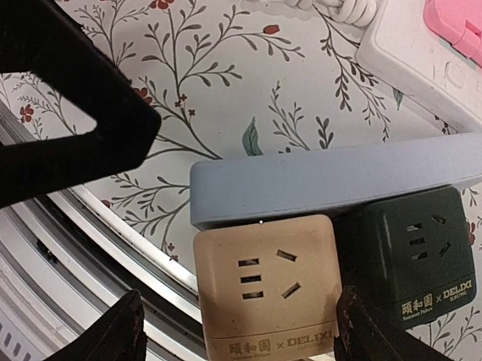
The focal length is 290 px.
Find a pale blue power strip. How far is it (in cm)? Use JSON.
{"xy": [251, 189], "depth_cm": 11.6}
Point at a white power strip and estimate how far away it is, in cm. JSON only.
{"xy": [400, 50], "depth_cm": 14.2}
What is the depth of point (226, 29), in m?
0.18
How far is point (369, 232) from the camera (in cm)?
10.6
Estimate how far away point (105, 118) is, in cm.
5.4
